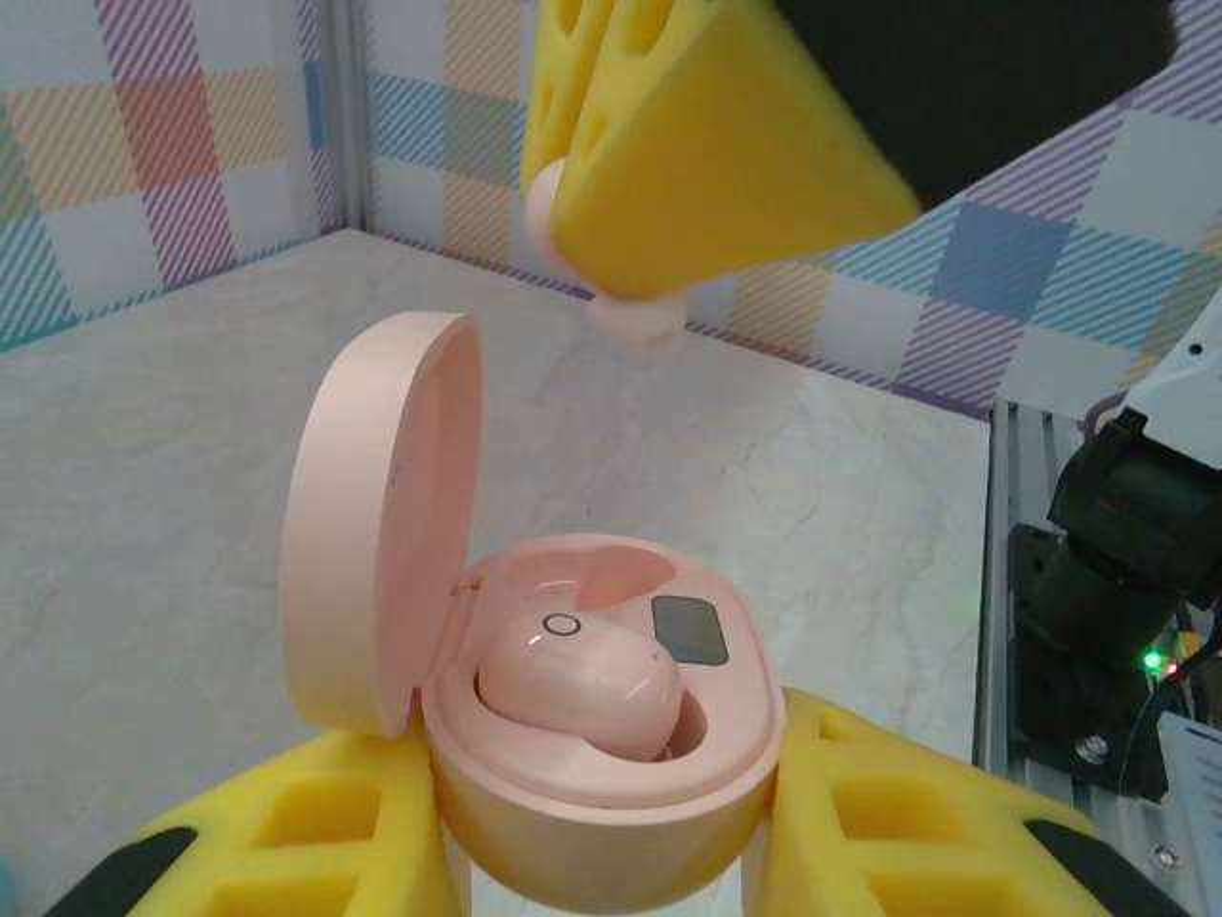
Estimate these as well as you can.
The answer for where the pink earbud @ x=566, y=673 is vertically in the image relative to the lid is down.
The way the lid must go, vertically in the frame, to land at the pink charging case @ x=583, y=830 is down.
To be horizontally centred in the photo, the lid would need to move right.
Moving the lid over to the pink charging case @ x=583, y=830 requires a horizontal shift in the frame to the right.
